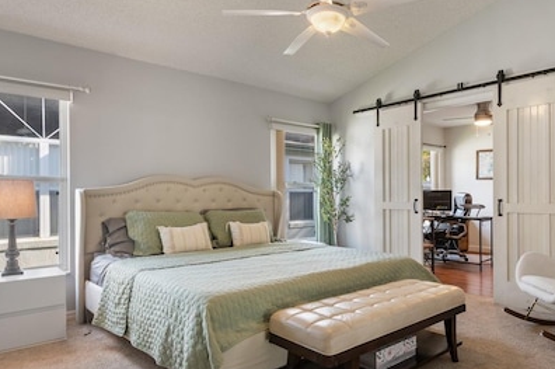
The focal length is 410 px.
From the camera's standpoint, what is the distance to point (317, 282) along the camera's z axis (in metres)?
2.63

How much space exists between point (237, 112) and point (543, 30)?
11.2 ft

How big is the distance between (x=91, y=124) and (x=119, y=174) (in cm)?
54

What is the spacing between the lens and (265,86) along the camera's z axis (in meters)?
5.37

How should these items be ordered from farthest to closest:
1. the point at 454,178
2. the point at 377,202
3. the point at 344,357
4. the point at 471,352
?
the point at 454,178 > the point at 377,202 > the point at 471,352 > the point at 344,357

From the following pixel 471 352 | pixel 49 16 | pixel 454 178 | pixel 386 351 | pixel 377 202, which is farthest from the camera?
pixel 454 178

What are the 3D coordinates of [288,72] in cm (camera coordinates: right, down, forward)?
(15, -137, 506)

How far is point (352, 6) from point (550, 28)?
2446 millimetres

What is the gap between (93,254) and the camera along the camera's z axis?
3961 millimetres

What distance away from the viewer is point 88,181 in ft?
13.6

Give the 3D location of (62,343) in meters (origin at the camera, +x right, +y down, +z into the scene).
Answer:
(-1.62, 1.21, 3.33)

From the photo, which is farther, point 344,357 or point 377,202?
point 377,202

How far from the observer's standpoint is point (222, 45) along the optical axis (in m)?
4.35

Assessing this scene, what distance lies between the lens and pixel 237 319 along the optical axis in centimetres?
225

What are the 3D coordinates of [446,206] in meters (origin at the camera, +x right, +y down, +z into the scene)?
(2.47, 0.33, 5.75)

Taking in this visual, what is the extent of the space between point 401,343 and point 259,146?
134 inches

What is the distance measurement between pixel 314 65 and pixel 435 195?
2.56 metres

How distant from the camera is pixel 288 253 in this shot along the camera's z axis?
3695 millimetres

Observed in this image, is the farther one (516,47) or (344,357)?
(516,47)

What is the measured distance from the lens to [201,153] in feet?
16.0

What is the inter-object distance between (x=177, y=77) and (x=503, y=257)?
3981 millimetres

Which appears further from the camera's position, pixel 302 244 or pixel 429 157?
pixel 429 157

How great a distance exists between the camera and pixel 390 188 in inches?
203
